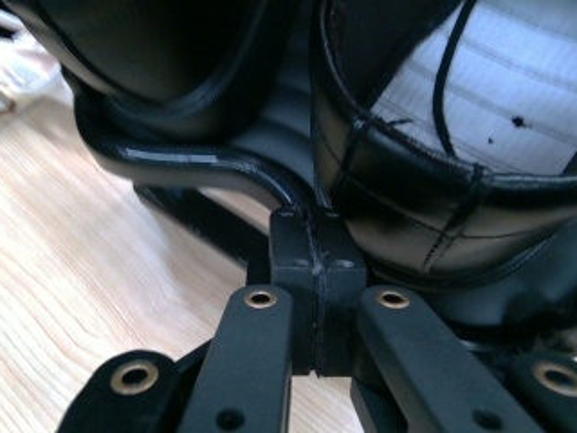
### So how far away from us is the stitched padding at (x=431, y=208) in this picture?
8.0 cm

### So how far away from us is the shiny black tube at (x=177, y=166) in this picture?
18.6 cm

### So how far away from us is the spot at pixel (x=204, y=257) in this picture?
28.1 cm

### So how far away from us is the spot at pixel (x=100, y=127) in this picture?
20.4 cm

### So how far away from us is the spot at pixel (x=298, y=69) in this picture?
18.7 cm

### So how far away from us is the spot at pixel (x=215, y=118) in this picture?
16.9 cm

